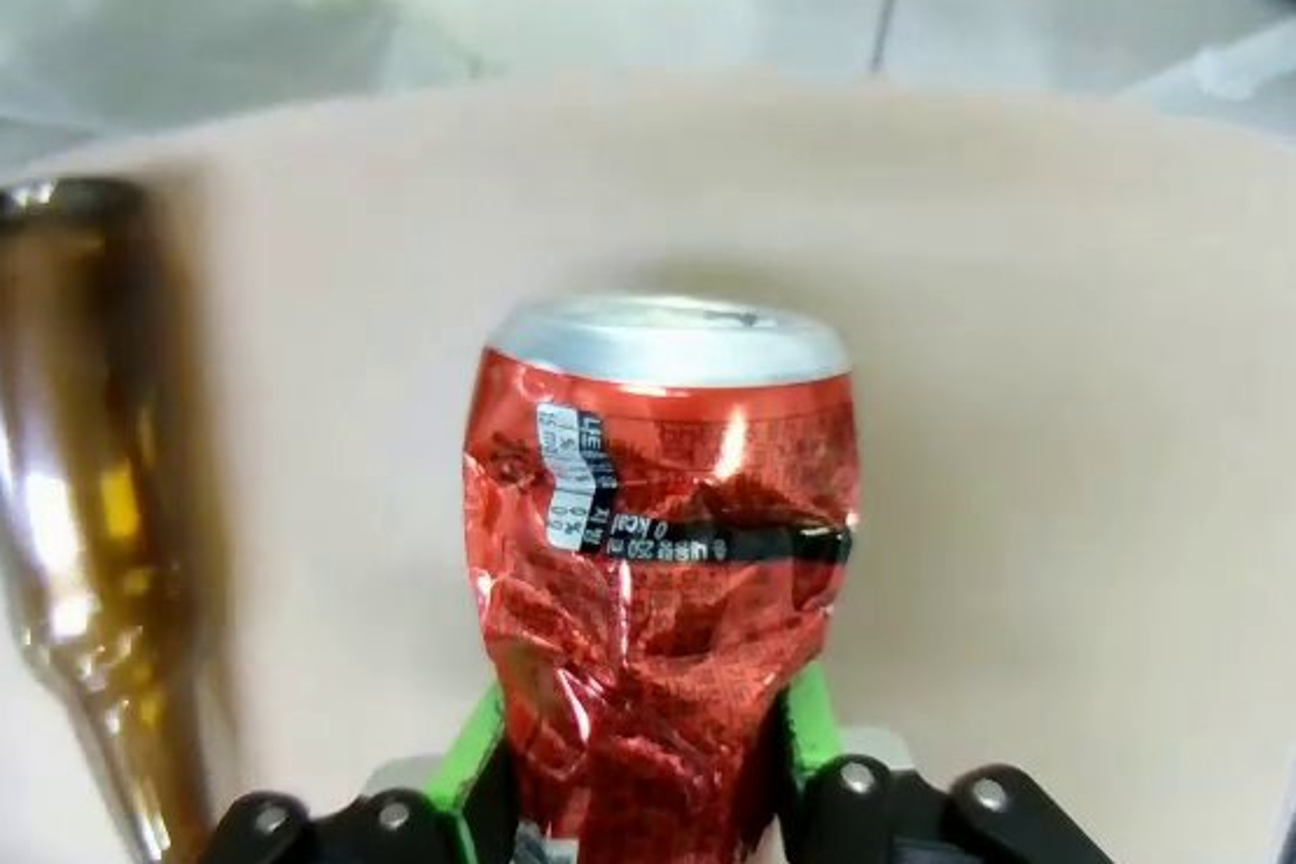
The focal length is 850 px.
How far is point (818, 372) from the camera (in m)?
0.115
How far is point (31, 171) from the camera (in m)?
0.185
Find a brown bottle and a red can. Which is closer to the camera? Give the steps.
Brown bottle: at (75, 405), depth: about 15.9 cm
Red can: at (662, 454), depth: about 11.0 cm
Compare the depths: 11.0 < 15.9
Closer to the camera: red can
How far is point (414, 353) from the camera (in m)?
0.189
